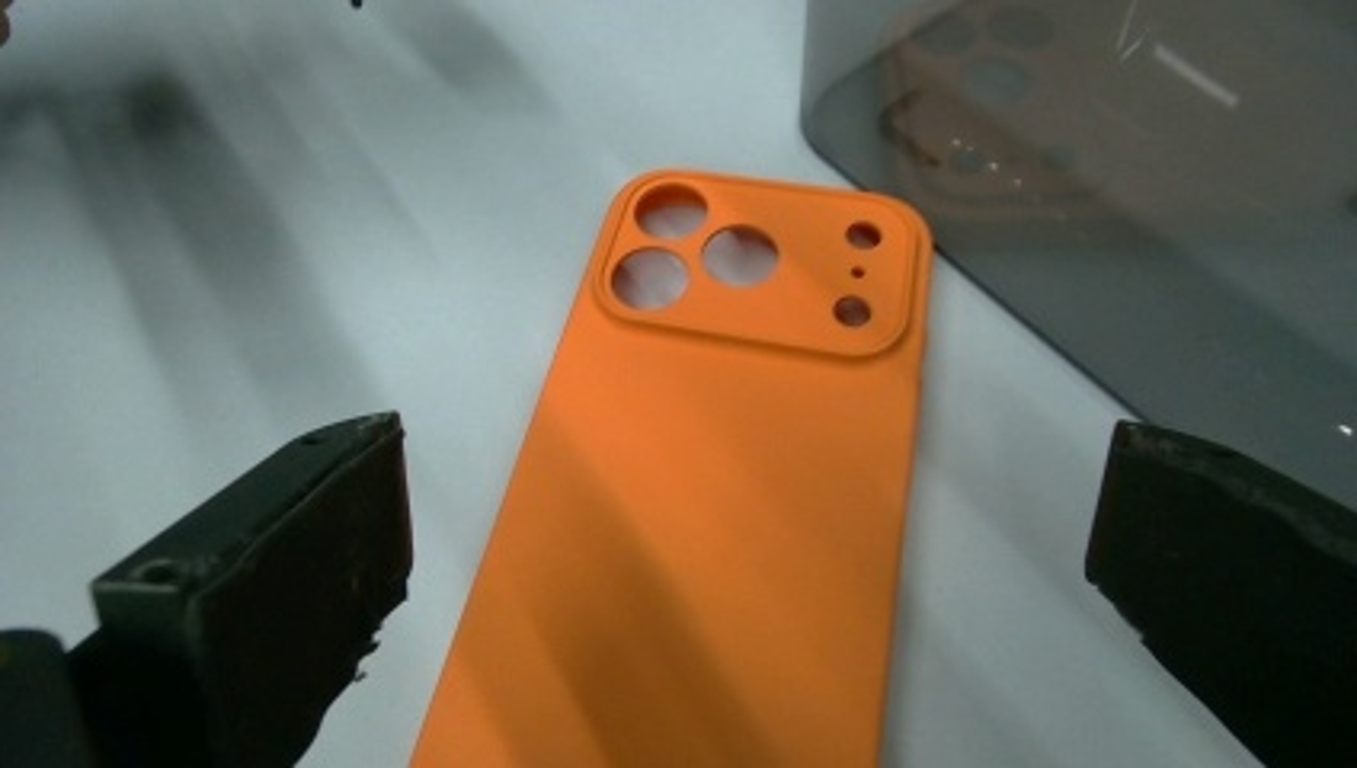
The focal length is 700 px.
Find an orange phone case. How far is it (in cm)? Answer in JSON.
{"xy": [670, 641], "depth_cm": 11.8}
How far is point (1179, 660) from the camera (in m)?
0.07
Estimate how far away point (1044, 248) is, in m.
0.16
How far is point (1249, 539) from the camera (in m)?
0.07
